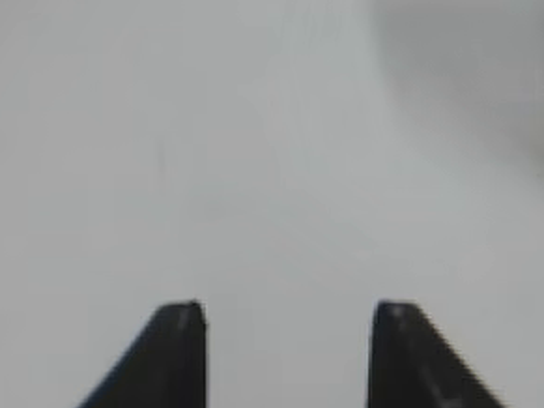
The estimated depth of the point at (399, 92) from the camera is 486 mm.
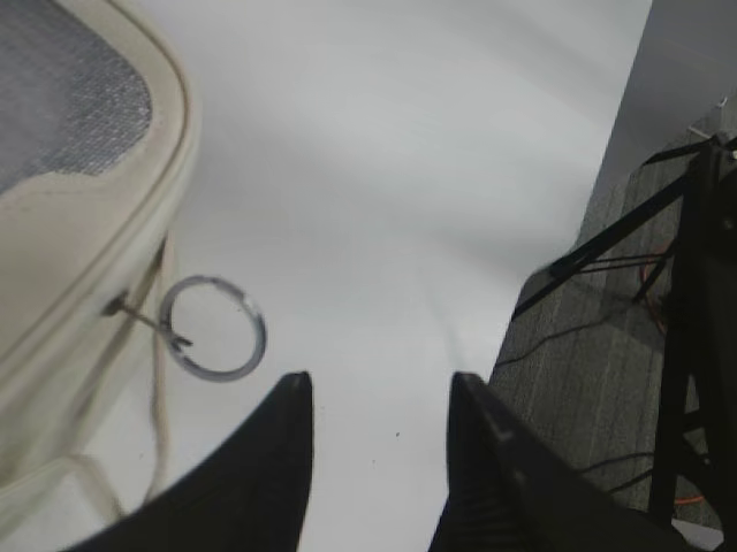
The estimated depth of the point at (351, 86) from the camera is 319 mm.
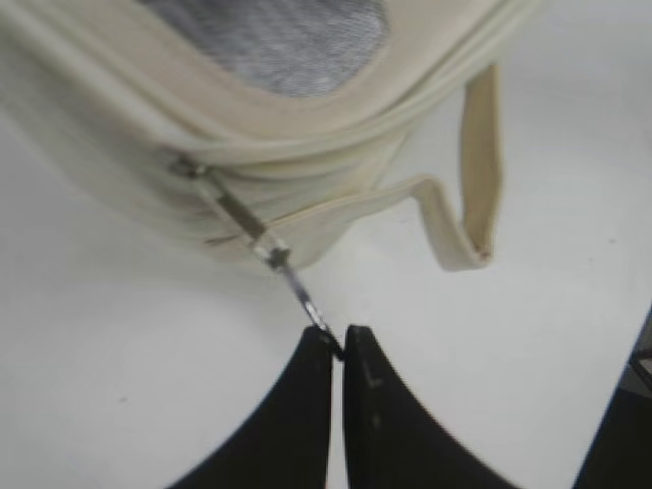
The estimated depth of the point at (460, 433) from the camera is 196 mm.
